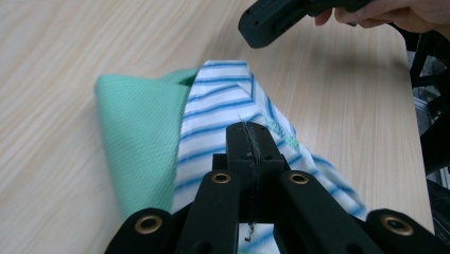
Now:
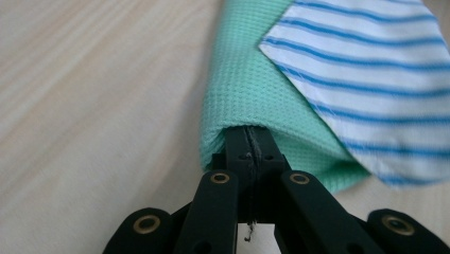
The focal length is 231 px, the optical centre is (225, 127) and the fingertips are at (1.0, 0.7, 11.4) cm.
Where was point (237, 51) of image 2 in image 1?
[135, 196]
